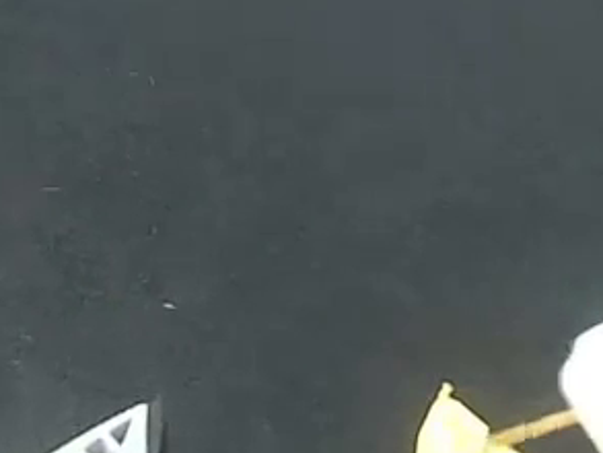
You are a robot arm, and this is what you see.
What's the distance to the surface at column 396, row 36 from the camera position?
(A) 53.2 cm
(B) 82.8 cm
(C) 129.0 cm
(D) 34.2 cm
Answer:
D
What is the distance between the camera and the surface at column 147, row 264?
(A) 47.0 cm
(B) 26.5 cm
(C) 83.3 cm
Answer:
B
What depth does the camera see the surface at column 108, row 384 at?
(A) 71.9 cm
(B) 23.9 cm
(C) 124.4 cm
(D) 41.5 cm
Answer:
B
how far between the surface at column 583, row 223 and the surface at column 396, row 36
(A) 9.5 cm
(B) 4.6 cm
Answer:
A
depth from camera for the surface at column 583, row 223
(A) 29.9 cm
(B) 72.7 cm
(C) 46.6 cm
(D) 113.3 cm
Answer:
A
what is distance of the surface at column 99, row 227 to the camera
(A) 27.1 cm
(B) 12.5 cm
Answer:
A
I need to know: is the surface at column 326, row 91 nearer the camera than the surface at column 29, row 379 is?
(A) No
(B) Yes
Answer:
A
